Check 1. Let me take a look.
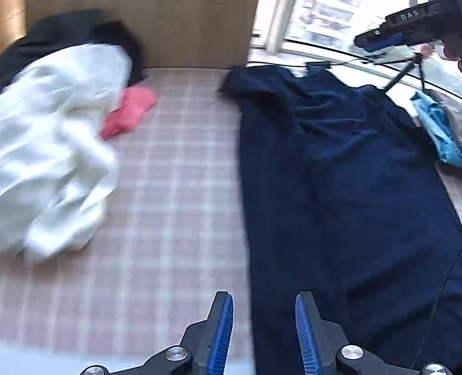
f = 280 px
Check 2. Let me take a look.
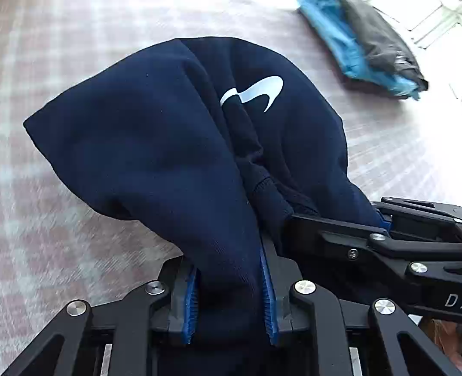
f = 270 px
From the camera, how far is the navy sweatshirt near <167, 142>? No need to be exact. 10 cm
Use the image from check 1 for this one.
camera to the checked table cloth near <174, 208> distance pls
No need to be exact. 40 cm
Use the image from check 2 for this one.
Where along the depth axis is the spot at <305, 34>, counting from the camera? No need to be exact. 43 cm
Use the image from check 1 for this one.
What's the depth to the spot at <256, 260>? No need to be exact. 32 cm
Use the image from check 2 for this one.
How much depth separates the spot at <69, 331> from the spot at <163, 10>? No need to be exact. 23 cm
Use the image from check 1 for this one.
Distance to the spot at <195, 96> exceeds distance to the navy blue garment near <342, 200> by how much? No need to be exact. 16 cm
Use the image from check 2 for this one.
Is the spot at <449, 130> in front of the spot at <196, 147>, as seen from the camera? no
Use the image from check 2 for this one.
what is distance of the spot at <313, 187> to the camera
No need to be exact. 15 cm
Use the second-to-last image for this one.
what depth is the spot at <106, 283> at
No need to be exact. 32 cm
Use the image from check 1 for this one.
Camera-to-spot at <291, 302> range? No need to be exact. 29 cm
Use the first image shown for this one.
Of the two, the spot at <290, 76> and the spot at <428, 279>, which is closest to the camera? the spot at <428, 279>
